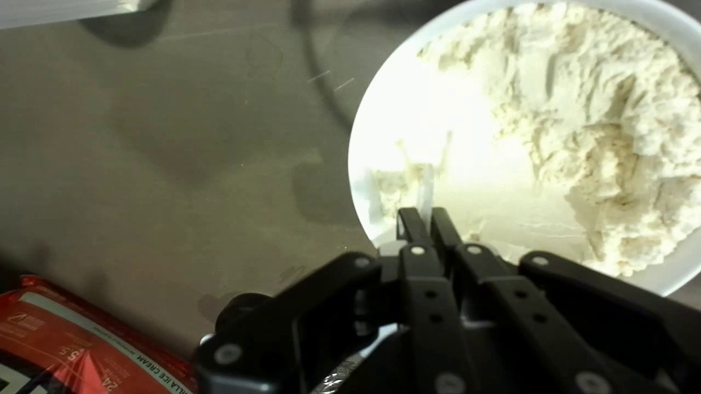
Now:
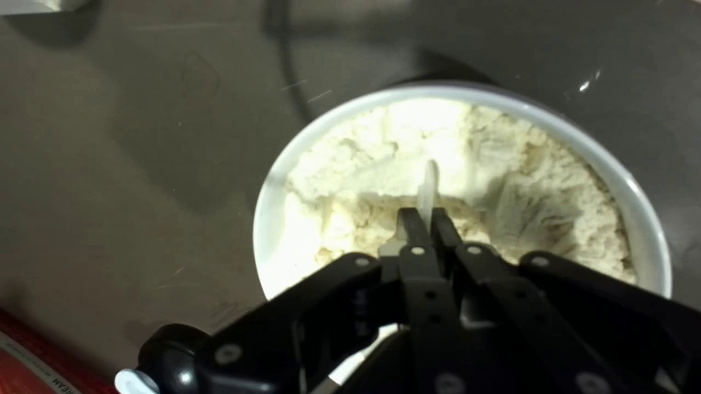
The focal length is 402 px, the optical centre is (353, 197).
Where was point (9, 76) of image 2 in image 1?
[87, 78]
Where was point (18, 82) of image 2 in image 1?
[95, 82]
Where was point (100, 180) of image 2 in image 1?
[173, 164]
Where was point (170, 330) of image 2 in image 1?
[241, 299]
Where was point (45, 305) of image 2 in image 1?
[123, 290]
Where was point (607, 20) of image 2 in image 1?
out of view
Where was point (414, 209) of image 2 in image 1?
moved
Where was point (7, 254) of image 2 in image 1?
[87, 246]
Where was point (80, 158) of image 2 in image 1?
[154, 145]
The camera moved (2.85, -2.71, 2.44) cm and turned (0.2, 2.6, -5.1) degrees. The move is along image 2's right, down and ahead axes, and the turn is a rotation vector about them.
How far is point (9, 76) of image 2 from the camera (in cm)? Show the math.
Match in image 1: (87, 78)
Lens distortion: small
Without the rotation = (87, 78) rotated by (-0.2, -2.6, 5.1) degrees = (72, 51)
Shift in x = 72 - 9 = 63 px
Pixels from centre = 72 - 353 = -281 px
Depth = (focal length * move right - pixels from centre * move ahead) / shift = (402 * 2.85 - (-281) * 2.44) / 63 = (1145.7 - (-685.64)) / 63 = 1831.34 / 63 = 29.1 cm
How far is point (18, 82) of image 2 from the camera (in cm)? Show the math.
Match in image 1: (95, 82)
Lens distortion: small
Without the rotation = (95, 82) rotated by (-0.2, -2.6, 5.1) degrees = (80, 56)
Shift in x = 80 - 18 = 62 px
Pixels from centre = 80 - 353 = -273 px
Depth = (focal length * move right - pixels from centre * move ahead) / shift = (402 * 2.85 - (-273) * 2.44) / 62 = (1145.7 - (-666.12)) / 62 = 1811.82 / 62 = 29.2 cm
